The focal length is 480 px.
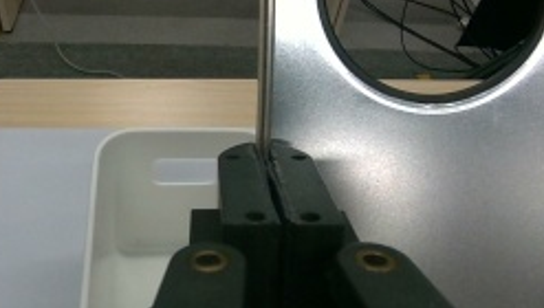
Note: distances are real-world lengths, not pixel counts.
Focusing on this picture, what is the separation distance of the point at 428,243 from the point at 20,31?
1.84 meters

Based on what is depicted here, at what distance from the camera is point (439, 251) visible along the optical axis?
114 mm

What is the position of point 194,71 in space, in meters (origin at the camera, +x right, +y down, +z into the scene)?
(-0.265, -0.282, 1.614)

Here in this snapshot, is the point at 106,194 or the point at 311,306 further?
the point at 106,194

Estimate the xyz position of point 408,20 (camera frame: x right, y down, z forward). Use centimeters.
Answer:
(56.1, -55.5, 205.1)

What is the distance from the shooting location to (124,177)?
268 millimetres

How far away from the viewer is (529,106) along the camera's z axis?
0.11m

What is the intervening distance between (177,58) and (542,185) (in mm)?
1626

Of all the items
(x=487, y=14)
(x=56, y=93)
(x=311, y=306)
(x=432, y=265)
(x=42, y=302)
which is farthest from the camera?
(x=487, y=14)

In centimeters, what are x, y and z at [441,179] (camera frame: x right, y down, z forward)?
(3.9, 0.6, 11.4)

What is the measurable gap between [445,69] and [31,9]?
5.137ft

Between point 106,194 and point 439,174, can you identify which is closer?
point 439,174

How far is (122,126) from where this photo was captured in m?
0.42

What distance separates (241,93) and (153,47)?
129.6cm

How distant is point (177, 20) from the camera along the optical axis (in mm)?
1835

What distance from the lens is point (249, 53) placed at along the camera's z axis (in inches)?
68.48

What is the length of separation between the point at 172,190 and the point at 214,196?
26 mm

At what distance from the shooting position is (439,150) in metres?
0.11

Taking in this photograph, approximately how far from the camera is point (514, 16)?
1498 mm

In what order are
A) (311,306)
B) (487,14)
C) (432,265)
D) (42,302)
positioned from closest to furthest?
(311,306), (432,265), (42,302), (487,14)

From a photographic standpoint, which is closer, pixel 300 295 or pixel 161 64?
pixel 300 295

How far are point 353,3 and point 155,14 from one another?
84.4 centimetres

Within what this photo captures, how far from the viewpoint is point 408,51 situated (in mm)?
1864
